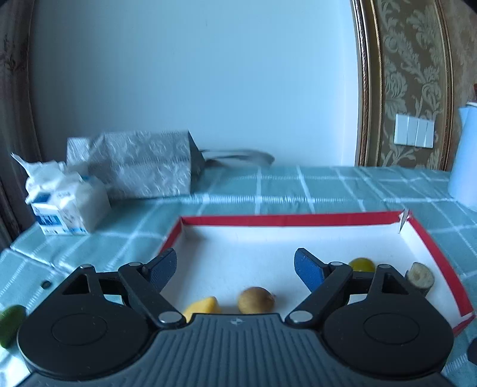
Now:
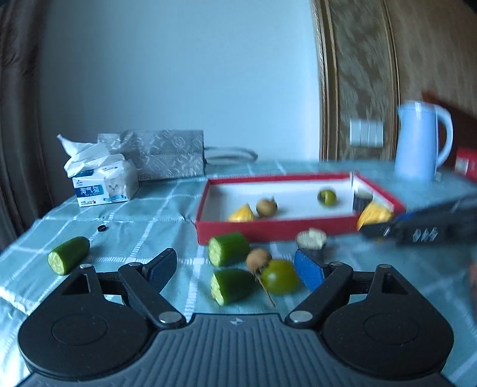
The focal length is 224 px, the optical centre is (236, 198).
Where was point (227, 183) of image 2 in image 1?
[207, 225]
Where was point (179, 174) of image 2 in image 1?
[158, 192]
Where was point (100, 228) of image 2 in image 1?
[44, 284]
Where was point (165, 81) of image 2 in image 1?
[162, 61]
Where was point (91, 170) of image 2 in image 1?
[48, 195]
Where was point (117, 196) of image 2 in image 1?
[76, 228]
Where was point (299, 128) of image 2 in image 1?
[331, 120]
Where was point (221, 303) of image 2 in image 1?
out of view
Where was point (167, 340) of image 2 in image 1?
on the gripper
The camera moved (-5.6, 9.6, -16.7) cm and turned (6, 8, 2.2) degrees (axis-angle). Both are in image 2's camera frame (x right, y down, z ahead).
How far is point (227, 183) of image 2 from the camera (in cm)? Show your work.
In image 1: (207, 225)
Lens distortion: small
Without the rotation = (207, 225) rotated by (-6, -8, -2.2) degrees = (175, 252)
Parallax in y = 252 - 183 = 69 px
Pixels from centre = 252 - 198 = 54 px
Depth = (focal length * move down - pixels from centre * move ahead) / parallax = (224 * 9.6 - 54 * (-16.7)) / 69 = (2150.4 - (-901.8)) / 69 = 3052.2 / 69 = 44.2 cm
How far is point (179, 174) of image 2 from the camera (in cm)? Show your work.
In image 1: (158, 192)
Lens distortion: small
Without the rotation = (158, 192) rotated by (-6, -8, -2.2) degrees = (121, 220)
Parallax in x = 121 - 179 = -58 px
Pixels from centre = 121 - 236 = -115 px
Depth = (focal length * move right - pixels from centre * move ahead) / parallax = (224 * (-5.6) - (-115) * (-16.7)) / (-58) = (-1254.4 - 1920.5) / (-58) = -3174.9 / (-58) = 54.7 cm
